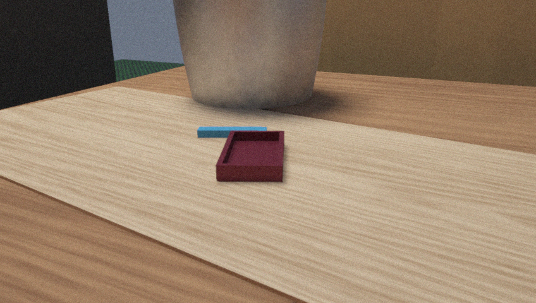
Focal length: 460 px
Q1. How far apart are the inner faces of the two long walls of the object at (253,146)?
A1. 0.037 m.

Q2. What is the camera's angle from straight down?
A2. 71 deg.

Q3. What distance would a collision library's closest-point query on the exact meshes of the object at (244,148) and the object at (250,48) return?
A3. 0.116 m.

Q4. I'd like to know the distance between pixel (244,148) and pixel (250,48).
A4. 0.148 m.

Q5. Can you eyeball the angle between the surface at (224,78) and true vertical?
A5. 9 deg.

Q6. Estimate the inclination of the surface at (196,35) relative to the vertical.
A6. 6 deg.

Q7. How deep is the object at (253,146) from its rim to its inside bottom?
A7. 0.008 m.

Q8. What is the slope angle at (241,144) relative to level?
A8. 0 deg.

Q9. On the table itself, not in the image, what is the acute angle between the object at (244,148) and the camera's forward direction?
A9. 3 deg.

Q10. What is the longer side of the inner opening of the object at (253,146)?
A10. 0.074 m.

